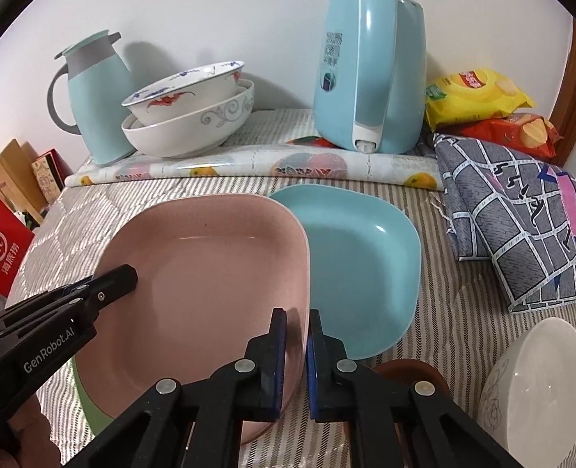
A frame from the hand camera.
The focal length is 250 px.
What's the z-distance of the spot at pixel (201, 53) from the camera? No need to be exact. Reply in plain English.
330 mm.
Determine whether the spot at pixel (342, 101) or the spot at pixel (273, 320) is closer to the camera. Reply in plain English.
Closer: the spot at pixel (273, 320)
How far is the spot at pixel (251, 397) from where the picture was taken? No need to be exact. Reply in plain English.
Somewhere near 64 mm.
The spot at pixel (342, 101) to the spot at pixel (201, 53), how far? No need to be exact. Reply in plain English.
275 mm
the depth at the spot at pixel (508, 233)? No need to be exact. Reply in plain English.
Roughly 144 mm.
